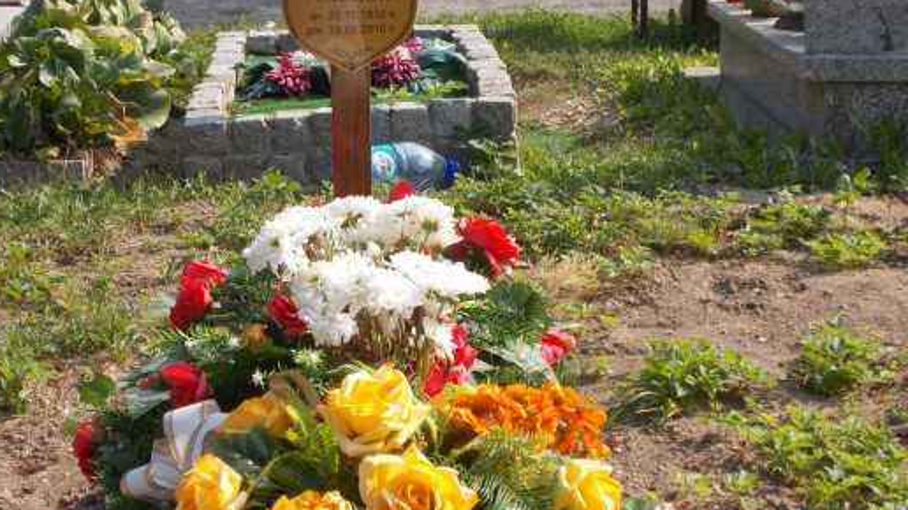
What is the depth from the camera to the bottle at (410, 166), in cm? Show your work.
Opposite edges: (371, 157), (459, 170)
True span parallel to the image plane: about 23.3 cm
Apparent span = sqrt((459 - 371)^2 + (170 - 157)^2) = 89 px
Focal length: about 1880 px
Distance = focal length * true span / apparent span = 1880 * 23.3 / 89 = 492.2 cm
